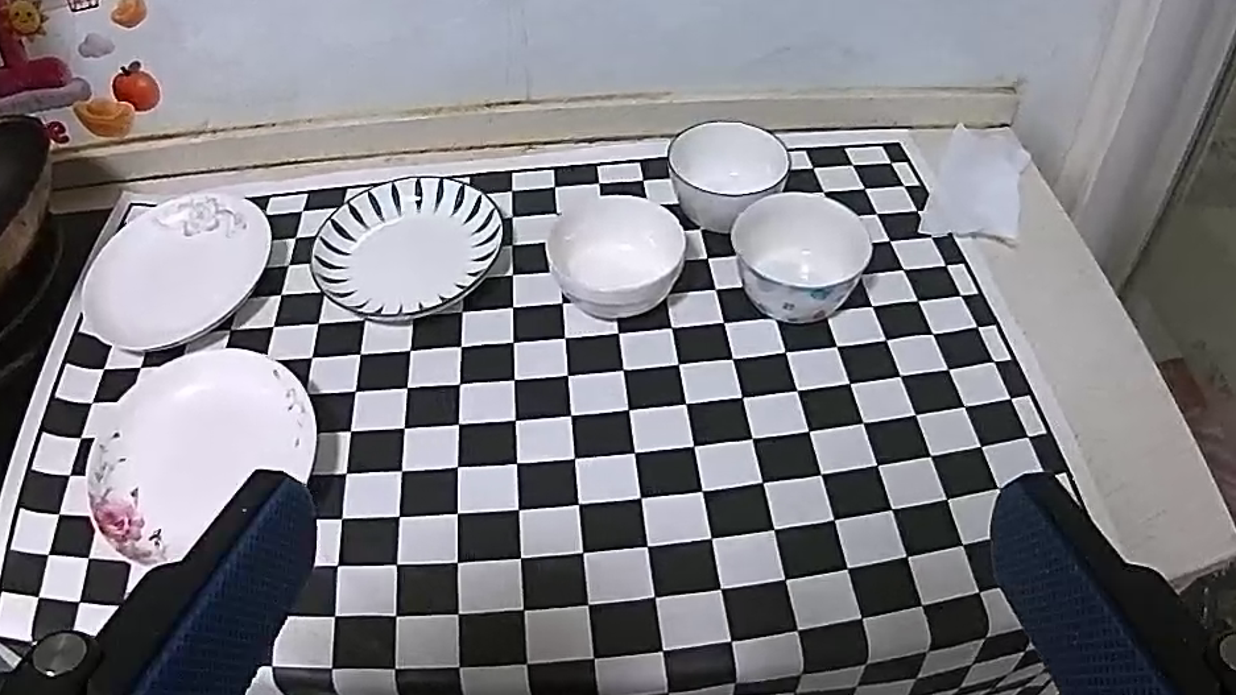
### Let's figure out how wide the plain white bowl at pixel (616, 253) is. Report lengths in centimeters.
10.8 cm.

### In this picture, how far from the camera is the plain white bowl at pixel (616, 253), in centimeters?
65.4 cm.

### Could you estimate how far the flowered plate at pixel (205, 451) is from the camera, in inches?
20.9 in.

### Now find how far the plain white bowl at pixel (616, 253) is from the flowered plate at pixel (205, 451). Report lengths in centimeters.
36.4 cm.

